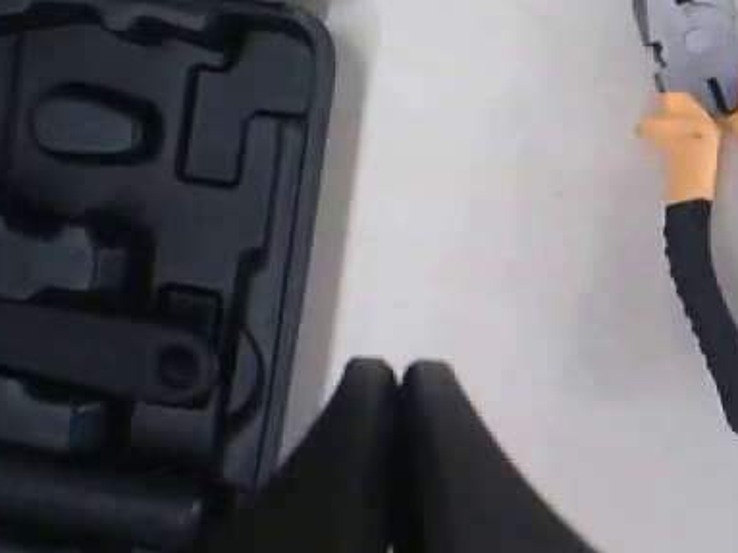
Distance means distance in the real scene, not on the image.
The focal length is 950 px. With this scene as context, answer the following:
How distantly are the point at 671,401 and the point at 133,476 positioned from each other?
0.161m

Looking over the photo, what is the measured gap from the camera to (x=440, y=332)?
0.295m

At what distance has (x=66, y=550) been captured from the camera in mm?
292

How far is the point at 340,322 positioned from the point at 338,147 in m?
0.055

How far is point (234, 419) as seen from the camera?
11.32 inches

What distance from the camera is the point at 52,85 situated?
0.285 meters

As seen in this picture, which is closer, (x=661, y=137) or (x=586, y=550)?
(x=586, y=550)

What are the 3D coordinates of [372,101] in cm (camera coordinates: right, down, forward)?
(0.1, -5.4, 28.9)

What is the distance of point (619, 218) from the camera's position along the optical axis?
28.3 cm

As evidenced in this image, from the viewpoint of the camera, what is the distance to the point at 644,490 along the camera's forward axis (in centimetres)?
29.3

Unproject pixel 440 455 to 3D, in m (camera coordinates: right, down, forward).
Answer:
(0.007, 0.017, 0.093)

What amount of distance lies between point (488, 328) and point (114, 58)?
140mm

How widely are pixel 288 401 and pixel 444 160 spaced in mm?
89

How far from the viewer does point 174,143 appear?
28.9 centimetres

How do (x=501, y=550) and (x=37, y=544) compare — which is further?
(x=37, y=544)

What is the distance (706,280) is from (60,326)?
18.6cm

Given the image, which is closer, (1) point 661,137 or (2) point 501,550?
(2) point 501,550

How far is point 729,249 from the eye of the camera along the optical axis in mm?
280

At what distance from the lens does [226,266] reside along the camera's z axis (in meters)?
0.290

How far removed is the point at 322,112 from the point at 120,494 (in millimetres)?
127

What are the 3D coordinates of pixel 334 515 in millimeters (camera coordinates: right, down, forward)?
(-3, 20, 81)
